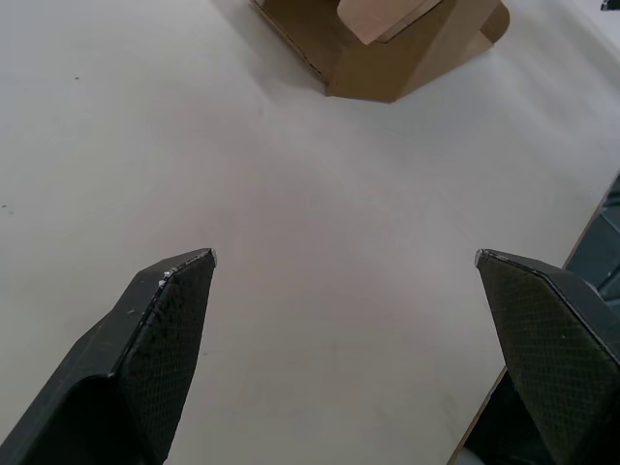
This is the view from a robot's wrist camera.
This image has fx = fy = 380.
depth of the box seen at column 387, row 44
Answer in inches.
7.3 in
How far from the camera would you say the spot at column 223, row 62 is in inches?
7.5 in
Compare the depth of the spot at column 400, row 57 and the spot at column 536, row 99. Which is farther?
the spot at column 536, row 99
How far are the box seen at column 387, row 44 and the spot at column 465, row 398 from each other in inches?
6.5 in
does the spot at column 333, row 69 sit further than 5 in away from the lens
Yes or no?
yes
